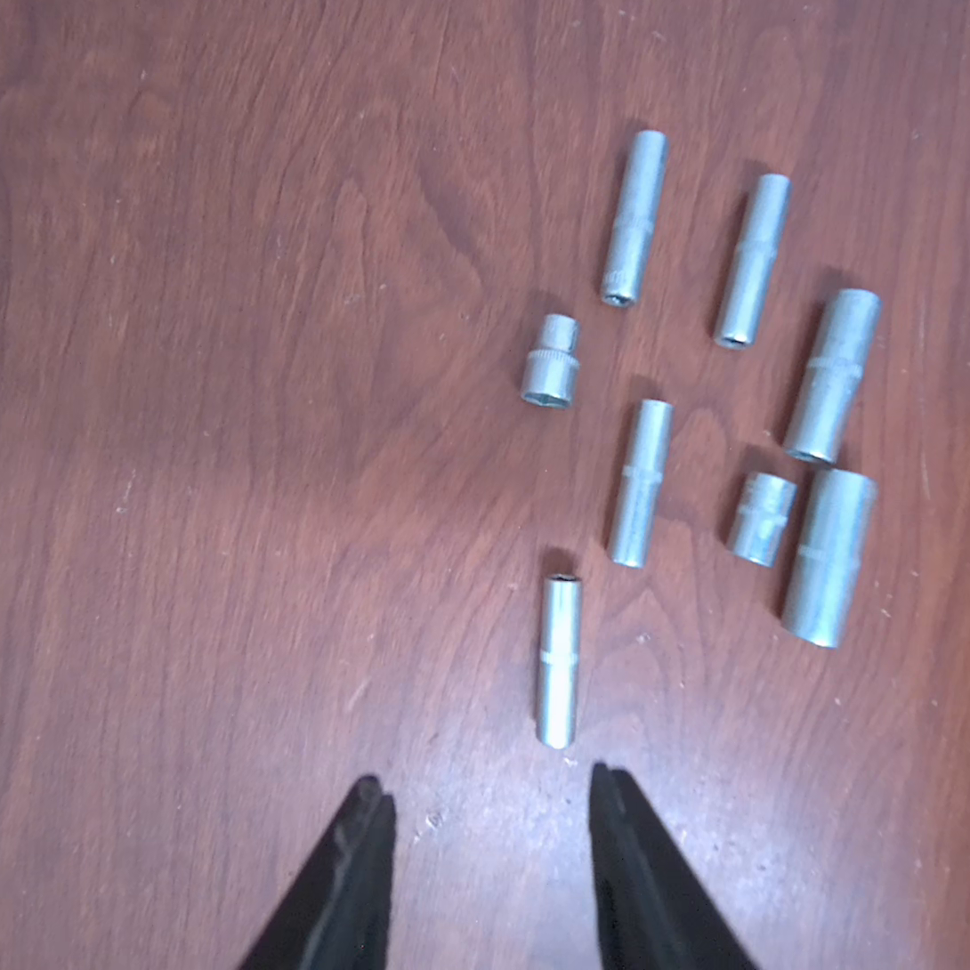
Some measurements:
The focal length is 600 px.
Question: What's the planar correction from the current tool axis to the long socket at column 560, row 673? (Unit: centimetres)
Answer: right: 1.7, down: 4.9

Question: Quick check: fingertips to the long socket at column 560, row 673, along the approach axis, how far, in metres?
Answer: 0.067

